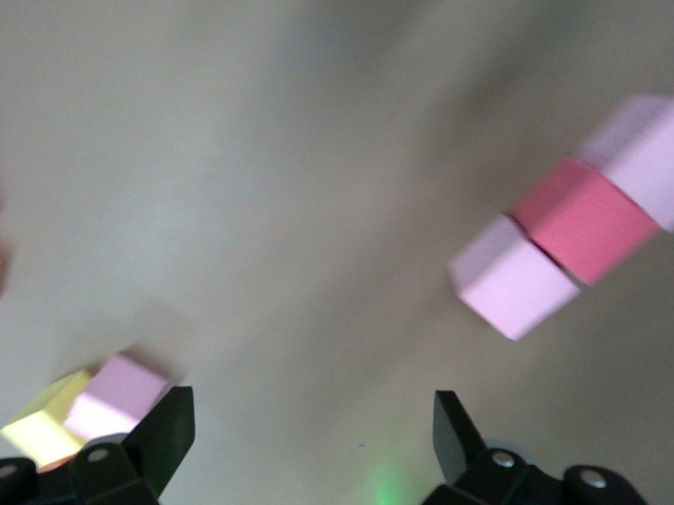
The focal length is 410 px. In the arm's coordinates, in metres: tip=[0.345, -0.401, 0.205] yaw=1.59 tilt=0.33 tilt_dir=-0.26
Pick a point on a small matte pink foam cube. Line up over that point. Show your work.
Small matte pink foam cube: pixel (124, 389)
Spot straight below the gripper: (350, 232)
Gap right in the picture: about -0.231 m
Gap up in the picture: about -0.162 m
Picture right, in the arm's axes = (cos(yaw), sin(yaw)) = (cos(1.59), sin(1.59)) = (-0.019, 1.000)
Picture up, in the arm's axes = (-sin(yaw), cos(yaw)) = (-1.000, -0.019)
Move = gap right * picture right + gap up * picture up = -0.231 * (-0.019, 1.000) + (-0.162) * (-1.000, -0.019) = (0.166, -0.228) m
Goal = tip + move = (0.345, -0.401) + (0.166, -0.228) = (0.511, -0.629) m
Length of the move = sqrt(0.166^2 + (-0.228)^2) = 0.282 m
Lined up to begin with (within 0.02 m)? 0.282 >= 0.02, so no
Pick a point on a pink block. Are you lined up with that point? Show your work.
Pink block: pixel (507, 279)
Spot straight below the gripper: (350, 232)
Gap right in the picture: about 0.120 m
Gap up in the picture: about -0.014 m
Picture right, in the arm's axes = (cos(yaw), sin(yaw)) = (cos(1.59), sin(1.59)) = (-0.019, 1.000)
Picture up, in the arm's axes = (-sin(yaw), cos(yaw)) = (-1.000, -0.019)
Move = gap right * picture right + gap up * picture up = 0.120 * (-0.019, 1.000) + (-0.014) * (-1.000, -0.019) = (0.012, 0.120) m
Goal = tip + move = (0.345, -0.401) + (0.012, 0.120) = (0.357, -0.281) m
Length of the move = sqrt(0.012^2 + 0.120^2) = 0.121 m
Lined up (within 0.02 m)? 0.121 >= 0.02, so no
